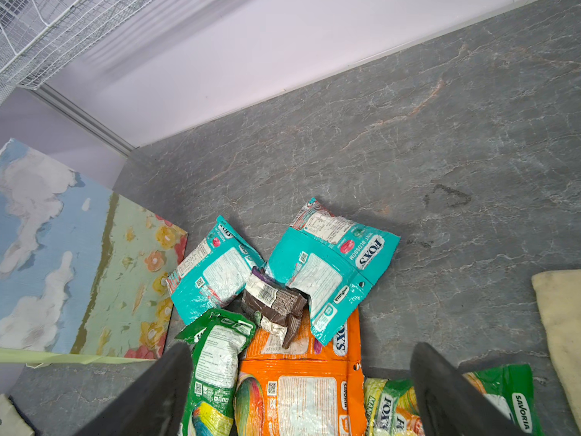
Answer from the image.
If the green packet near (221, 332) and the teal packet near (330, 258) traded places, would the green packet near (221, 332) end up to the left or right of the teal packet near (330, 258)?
Right.
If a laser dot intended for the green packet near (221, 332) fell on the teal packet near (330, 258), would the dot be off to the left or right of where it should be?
Right.
